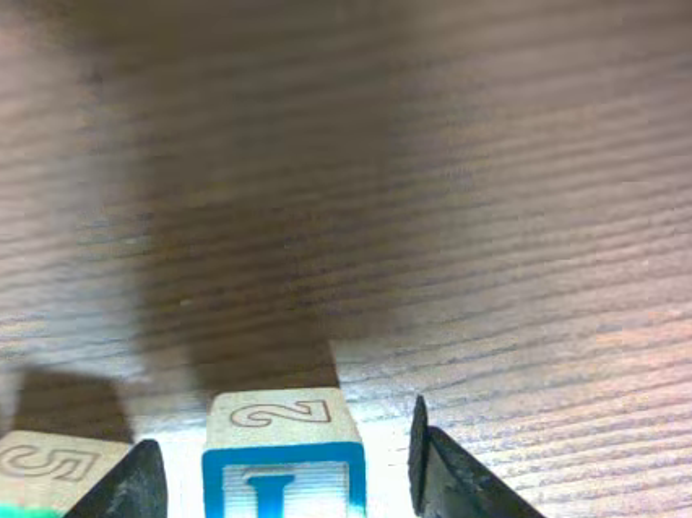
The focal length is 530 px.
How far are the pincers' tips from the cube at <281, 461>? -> It measures 0.5 cm.
